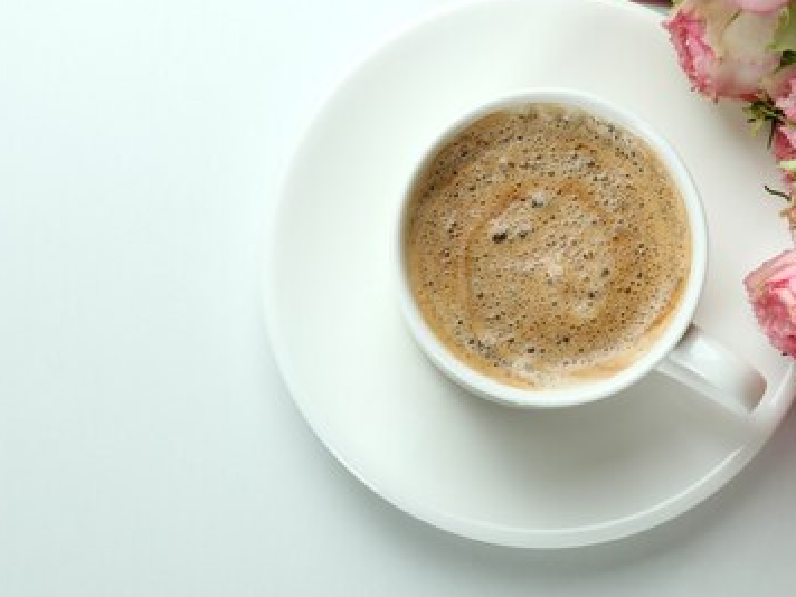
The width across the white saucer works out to 14.8 cm.
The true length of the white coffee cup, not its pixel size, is 11.0 cm.
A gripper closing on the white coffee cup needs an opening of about 7.8 cm.
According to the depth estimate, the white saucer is 69.2 cm from the camera.
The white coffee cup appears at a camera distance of 65.0 cm.
